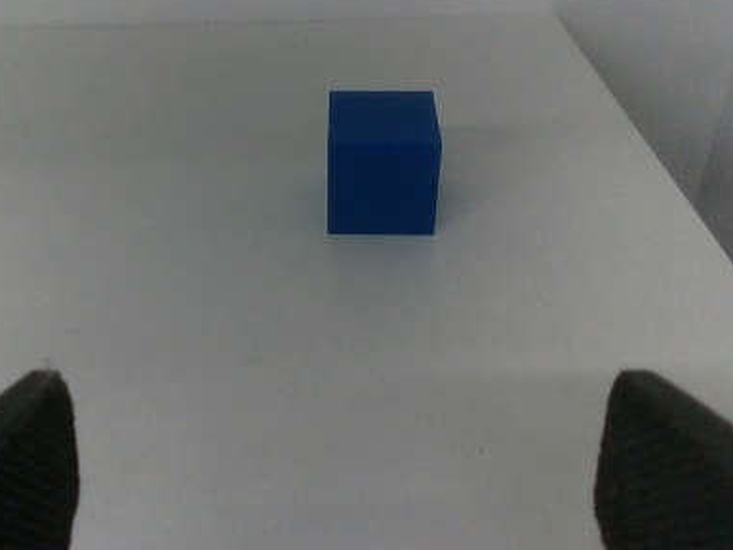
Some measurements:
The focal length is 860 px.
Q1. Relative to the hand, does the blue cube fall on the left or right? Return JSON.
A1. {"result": "right"}

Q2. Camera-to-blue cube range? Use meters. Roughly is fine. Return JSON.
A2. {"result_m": 0.37}

